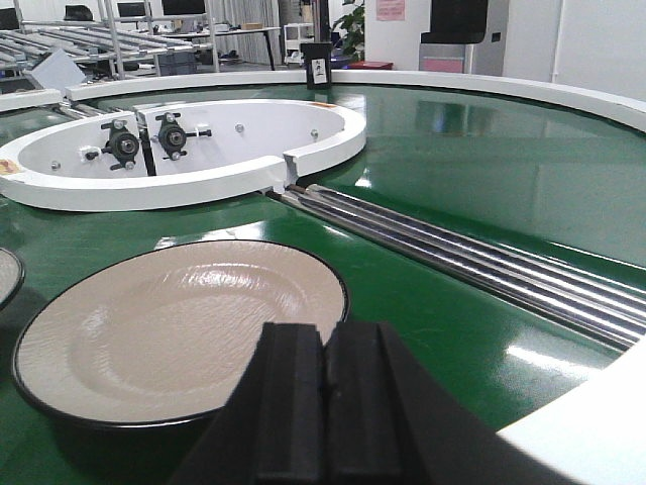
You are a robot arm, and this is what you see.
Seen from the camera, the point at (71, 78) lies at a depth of 1786 mm.
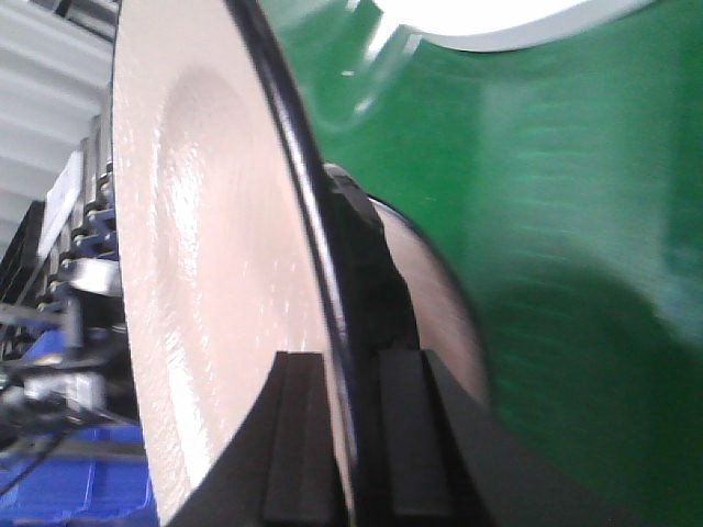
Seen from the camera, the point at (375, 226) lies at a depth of 150 mm.
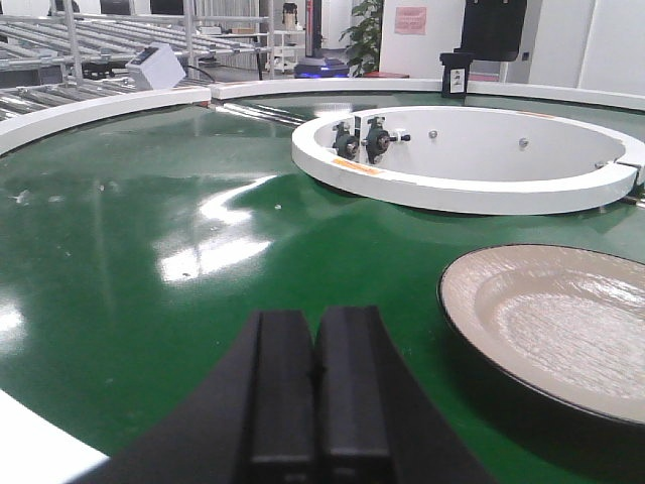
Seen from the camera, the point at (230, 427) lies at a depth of 75 mm.
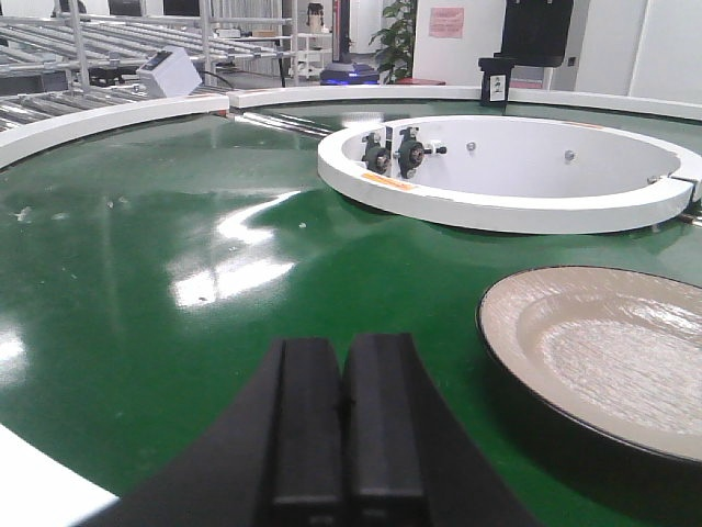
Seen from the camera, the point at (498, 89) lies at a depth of 1476 mm.
